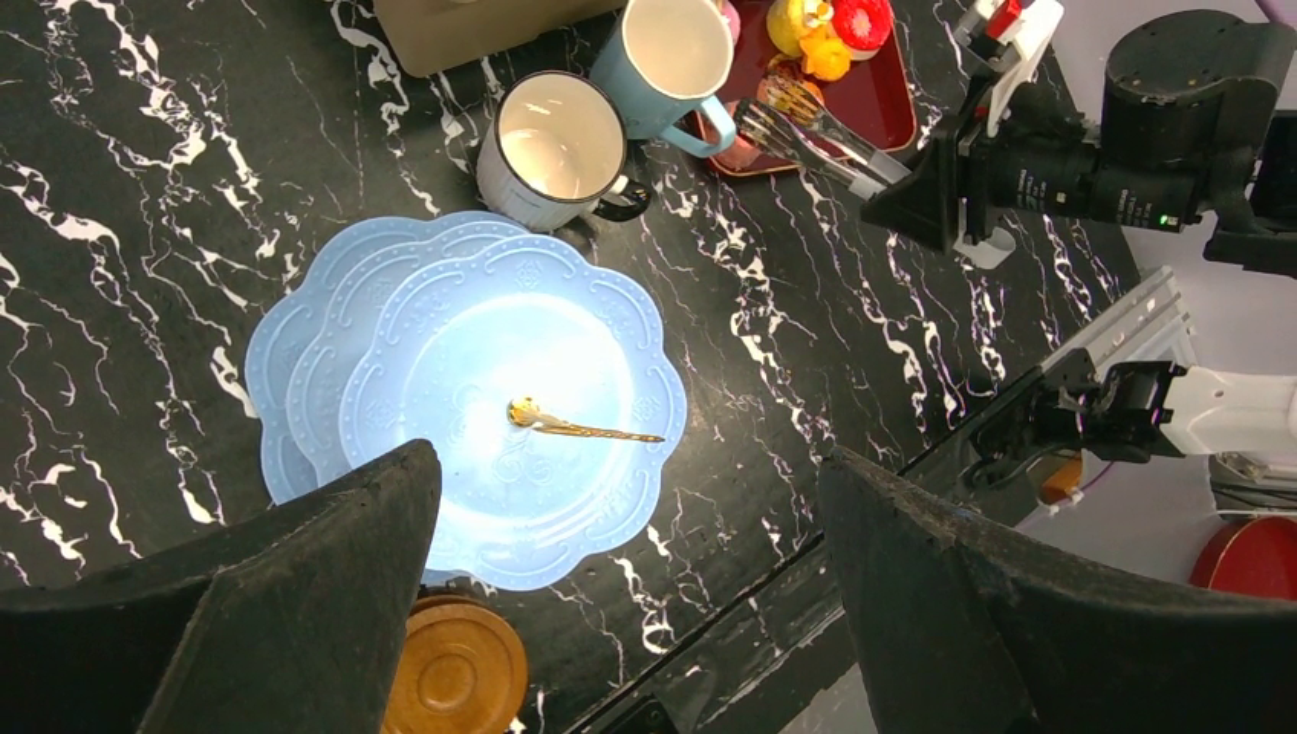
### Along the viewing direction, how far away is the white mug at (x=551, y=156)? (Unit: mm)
The depth is 427 mm.

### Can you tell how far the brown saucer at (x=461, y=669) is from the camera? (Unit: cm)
Looks like 45.3 cm.

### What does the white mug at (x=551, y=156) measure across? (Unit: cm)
That'd be about 11.2 cm.

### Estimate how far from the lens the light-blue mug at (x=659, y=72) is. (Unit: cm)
That's 44.3 cm.

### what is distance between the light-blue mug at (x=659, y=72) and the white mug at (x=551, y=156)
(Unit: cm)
About 9.5 cm, straight-line.

